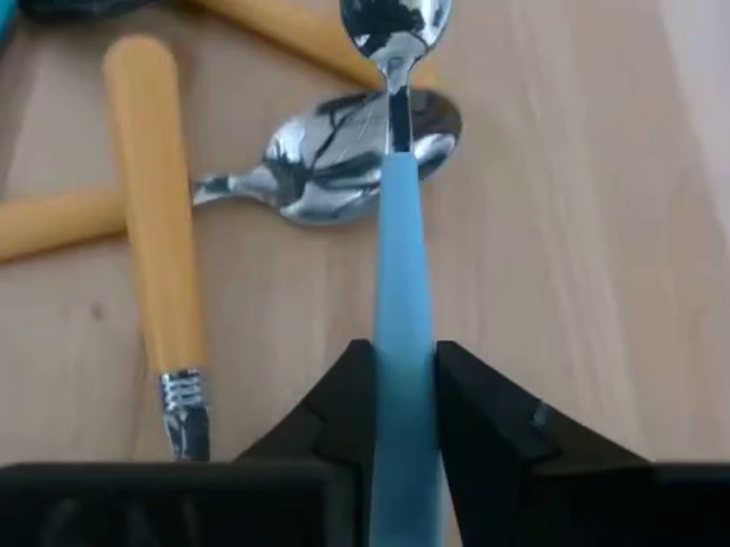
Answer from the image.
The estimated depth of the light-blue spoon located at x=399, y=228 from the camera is 10.9 cm.
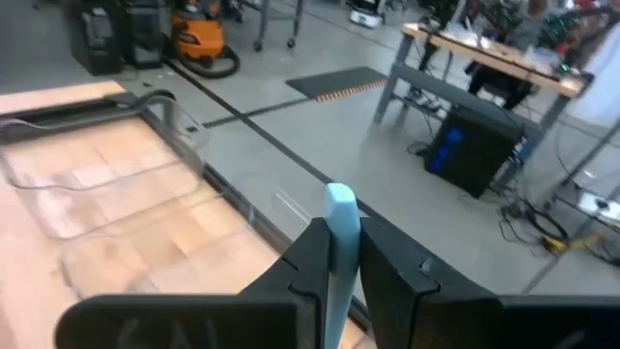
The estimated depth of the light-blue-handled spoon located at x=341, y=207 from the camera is 9.6 cm.
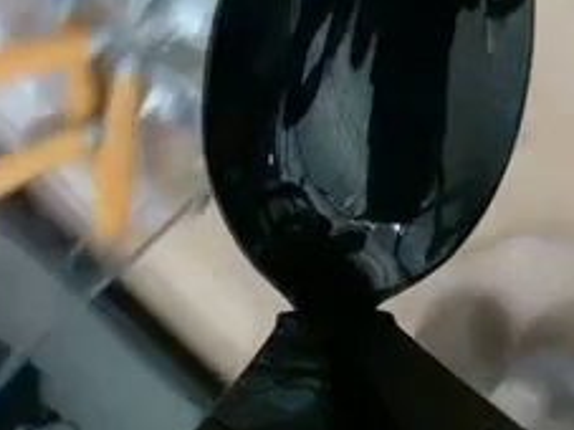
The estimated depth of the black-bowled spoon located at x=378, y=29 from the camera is 9.0 cm.
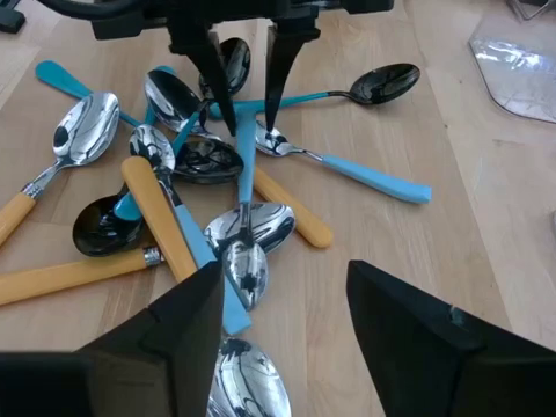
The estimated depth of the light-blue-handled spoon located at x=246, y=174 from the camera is 25.8 cm.
